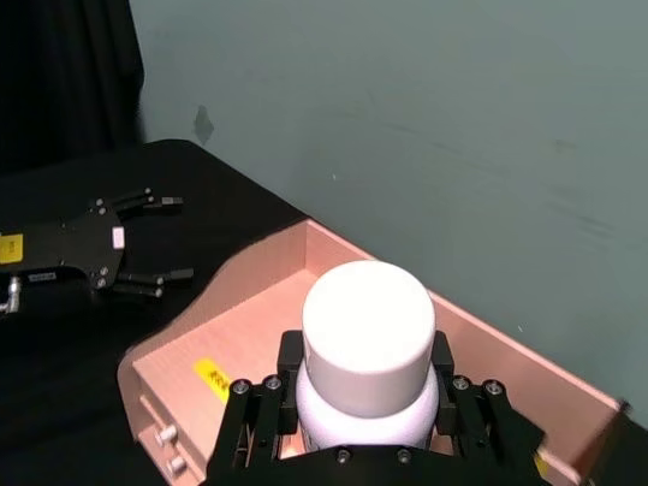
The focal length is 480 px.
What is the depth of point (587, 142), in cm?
39.4
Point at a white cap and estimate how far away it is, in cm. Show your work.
Position in the image: (367, 312)
Endpoints: (368, 260), (368, 416)
Size in the image = 416 - 260 = 156 px
Real size: about 4.1 cm
Distance = focal length * real size / size in the image = 480 * 4.1 / 156 = 12.6 cm
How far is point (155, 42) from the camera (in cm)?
89.3
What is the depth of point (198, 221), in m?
0.668
